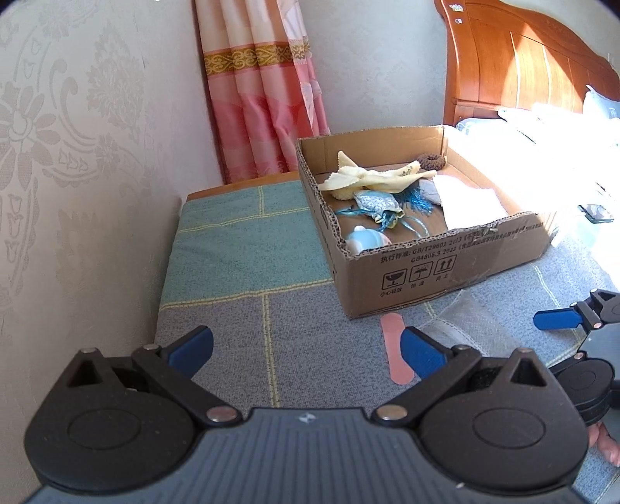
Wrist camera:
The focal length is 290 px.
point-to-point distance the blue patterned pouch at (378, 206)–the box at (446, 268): 3.8 inches.
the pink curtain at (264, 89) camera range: 26.1 inches.
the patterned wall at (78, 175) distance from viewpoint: 7.0 inches.
